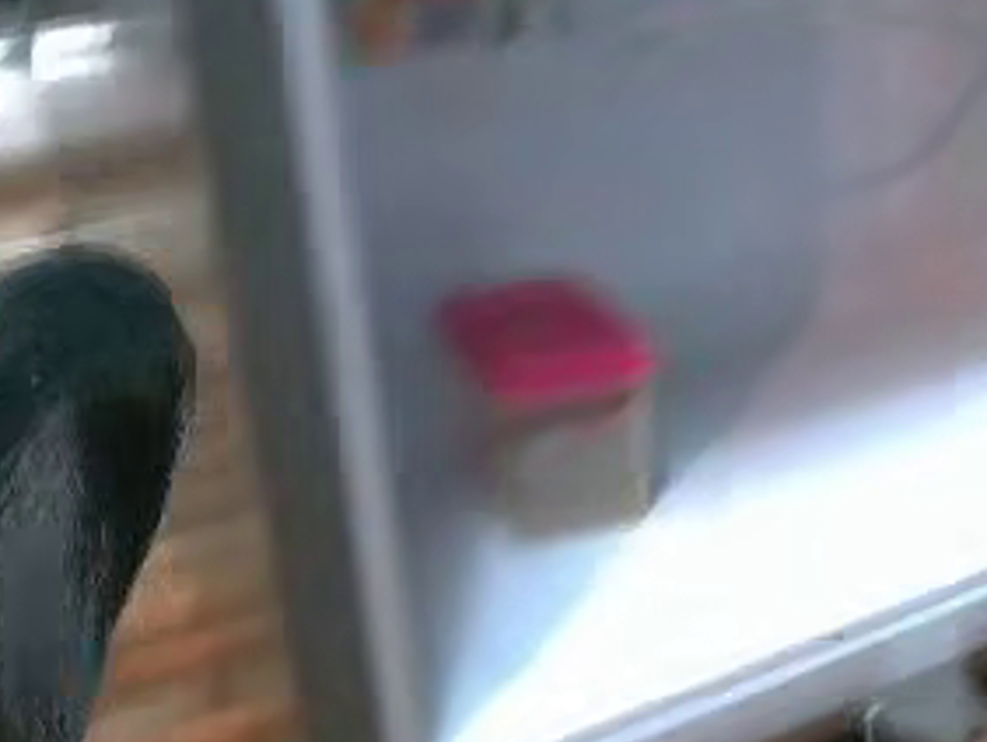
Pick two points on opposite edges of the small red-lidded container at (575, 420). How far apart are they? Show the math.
Real size ~ 9.4 cm
Opposite edges: (525, 280), (612, 521)
Size in the image = sqrt((612 - 525)**2 + (521 - 280)**2) = 256 px
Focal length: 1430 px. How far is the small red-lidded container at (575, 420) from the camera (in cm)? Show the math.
Depth = focal length * real size / size in the image = 1430 * 9.4 / 256 = 52.5 cm
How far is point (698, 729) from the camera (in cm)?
43.0
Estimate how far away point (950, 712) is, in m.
0.457
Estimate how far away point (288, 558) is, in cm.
36.2
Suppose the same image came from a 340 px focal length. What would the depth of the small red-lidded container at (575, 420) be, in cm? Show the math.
Depth = focal length * real size / size in the image = 340 * 9.4 / 256 = 12.5 cm
